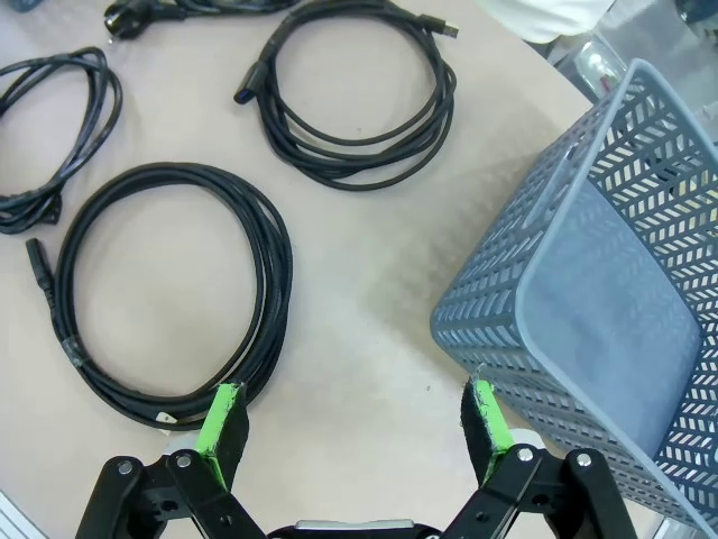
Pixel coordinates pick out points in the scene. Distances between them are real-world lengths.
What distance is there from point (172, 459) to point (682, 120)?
334 mm

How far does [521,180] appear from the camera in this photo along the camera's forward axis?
0.991 feet

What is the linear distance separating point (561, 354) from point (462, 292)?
118 mm

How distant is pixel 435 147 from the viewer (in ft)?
0.922

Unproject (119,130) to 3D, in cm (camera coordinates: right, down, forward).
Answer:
(-17.5, -10.8, 24.8)

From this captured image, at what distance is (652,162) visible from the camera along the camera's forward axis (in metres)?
0.249

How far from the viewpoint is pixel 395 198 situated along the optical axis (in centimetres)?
27.9

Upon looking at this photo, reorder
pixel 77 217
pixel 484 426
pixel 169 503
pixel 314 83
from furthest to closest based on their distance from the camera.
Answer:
pixel 314 83
pixel 77 217
pixel 484 426
pixel 169 503

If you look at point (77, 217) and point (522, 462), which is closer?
point (522, 462)

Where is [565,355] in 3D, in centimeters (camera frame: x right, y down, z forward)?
(16.1, 6.0, 28.4)

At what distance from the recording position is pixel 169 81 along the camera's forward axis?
0.853ft

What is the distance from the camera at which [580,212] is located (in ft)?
1.003

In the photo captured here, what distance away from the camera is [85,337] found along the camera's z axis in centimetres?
22.6

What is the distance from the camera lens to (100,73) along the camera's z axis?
229mm

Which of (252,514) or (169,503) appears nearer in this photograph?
(169,503)

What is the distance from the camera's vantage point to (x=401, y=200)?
0.280m

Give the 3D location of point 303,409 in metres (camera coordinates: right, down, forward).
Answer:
(-0.035, 0.083, 0.248)

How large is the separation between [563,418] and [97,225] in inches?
12.37

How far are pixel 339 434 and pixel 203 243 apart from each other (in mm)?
152

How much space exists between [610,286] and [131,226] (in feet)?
1.236

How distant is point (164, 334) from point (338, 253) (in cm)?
12.6

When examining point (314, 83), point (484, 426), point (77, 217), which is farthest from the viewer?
point (314, 83)
